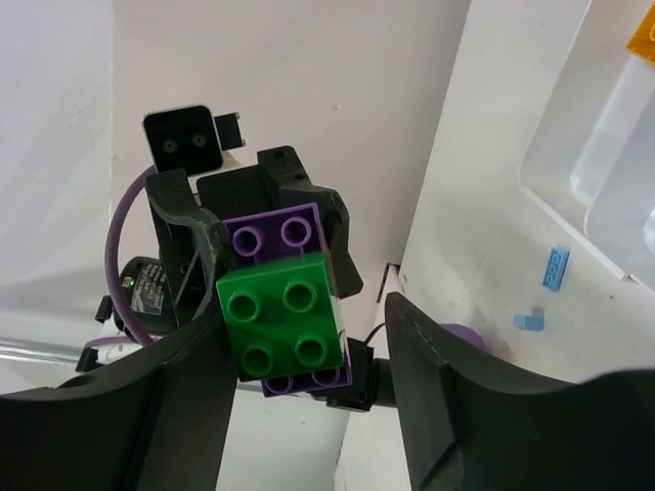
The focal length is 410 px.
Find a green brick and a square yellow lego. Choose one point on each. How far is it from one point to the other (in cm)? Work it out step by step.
Green brick: pixel (280, 304), depth ≈ 11.6 cm
Square yellow lego: pixel (638, 46), depth ≈ 22.8 cm
Gap across the image ≈ 23.0 cm
Depth gap = 22.8 − 11.6 = 11.2 cm
Total distance = √(gap across the image² + depth gap²) = √(23.0² + 11.2²) = 25.6 cm
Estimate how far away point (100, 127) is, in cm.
73.2
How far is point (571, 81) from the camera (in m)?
0.267
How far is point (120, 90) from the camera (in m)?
0.682
